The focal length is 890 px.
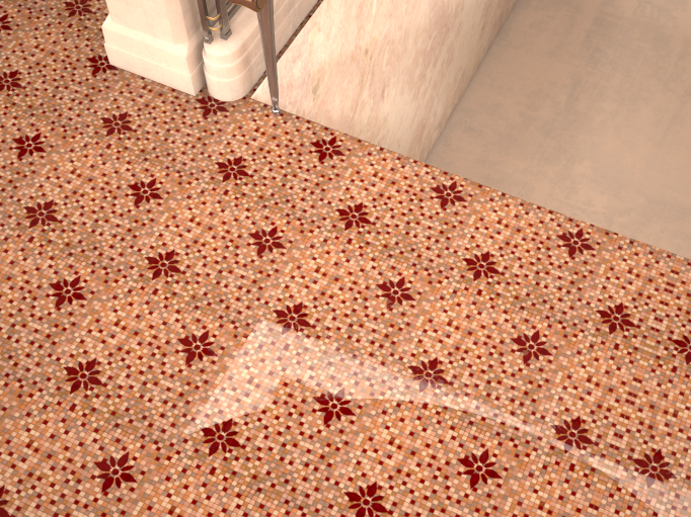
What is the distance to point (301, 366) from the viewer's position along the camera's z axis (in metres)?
3.31

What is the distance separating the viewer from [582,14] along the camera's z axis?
8807mm

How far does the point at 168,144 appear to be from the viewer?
3930mm

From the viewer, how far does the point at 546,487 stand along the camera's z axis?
3029 millimetres

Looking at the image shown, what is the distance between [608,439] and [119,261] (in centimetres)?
199

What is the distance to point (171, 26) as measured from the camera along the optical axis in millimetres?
3827

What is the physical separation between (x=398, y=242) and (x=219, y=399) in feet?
3.16

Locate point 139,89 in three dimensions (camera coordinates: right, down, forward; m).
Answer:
(-0.91, -0.75, 4.11)

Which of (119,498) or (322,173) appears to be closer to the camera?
(119,498)

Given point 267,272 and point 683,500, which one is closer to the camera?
point 683,500

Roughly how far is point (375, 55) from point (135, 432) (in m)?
3.08

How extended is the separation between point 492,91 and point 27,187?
531 centimetres

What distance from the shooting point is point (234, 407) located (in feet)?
10.6

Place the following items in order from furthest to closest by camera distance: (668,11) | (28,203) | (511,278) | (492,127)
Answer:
(668,11) > (492,127) > (28,203) > (511,278)

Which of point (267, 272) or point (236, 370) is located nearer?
point (236, 370)

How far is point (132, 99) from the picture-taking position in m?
4.07

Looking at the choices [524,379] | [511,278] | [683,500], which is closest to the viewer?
[683,500]

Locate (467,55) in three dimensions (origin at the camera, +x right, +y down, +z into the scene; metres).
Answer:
(1.06, -1.76, 7.78)

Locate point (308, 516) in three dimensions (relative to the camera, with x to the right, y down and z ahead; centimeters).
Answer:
(-13, 87, 299)

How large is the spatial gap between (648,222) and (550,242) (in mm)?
4130

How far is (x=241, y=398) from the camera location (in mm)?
3244

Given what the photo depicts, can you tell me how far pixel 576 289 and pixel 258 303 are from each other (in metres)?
1.25

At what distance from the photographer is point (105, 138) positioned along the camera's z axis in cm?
395
